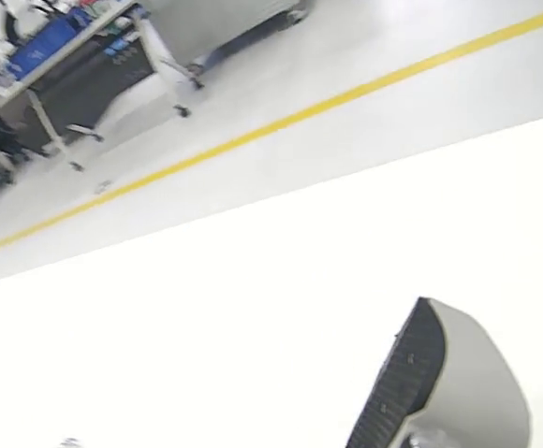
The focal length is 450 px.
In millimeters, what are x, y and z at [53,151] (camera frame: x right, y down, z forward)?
(-1957, -712, 3997)

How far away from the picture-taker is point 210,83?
3.098 m

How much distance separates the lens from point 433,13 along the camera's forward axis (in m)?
2.263

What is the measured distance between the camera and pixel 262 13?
123.64 inches

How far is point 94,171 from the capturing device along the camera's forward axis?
10.075 ft

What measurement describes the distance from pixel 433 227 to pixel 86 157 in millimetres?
3378

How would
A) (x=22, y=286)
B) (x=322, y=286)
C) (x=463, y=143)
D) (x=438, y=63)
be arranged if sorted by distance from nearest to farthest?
(x=322, y=286)
(x=463, y=143)
(x=22, y=286)
(x=438, y=63)

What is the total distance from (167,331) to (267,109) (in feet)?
6.909

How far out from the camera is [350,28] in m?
2.602

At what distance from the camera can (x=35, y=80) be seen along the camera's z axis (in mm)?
3000

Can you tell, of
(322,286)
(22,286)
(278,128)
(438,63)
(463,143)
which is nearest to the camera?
(322,286)

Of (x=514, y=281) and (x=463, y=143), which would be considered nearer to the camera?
(x=514, y=281)

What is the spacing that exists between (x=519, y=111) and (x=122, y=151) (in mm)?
2242

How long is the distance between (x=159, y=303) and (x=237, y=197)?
1.532 meters

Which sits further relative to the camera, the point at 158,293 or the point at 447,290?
the point at 158,293

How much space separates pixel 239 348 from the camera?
14.44 inches

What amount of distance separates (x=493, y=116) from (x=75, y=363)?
151.9cm

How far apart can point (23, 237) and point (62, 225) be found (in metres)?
0.437

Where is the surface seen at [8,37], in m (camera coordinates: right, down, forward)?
(-2.026, -1.523, 3.415)

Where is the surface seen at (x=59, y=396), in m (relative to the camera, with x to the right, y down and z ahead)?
(-0.216, 0.179, 0.422)

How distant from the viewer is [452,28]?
2.100 metres

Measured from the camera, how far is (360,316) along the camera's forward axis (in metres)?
0.342

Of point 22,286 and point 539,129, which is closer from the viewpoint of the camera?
point 539,129
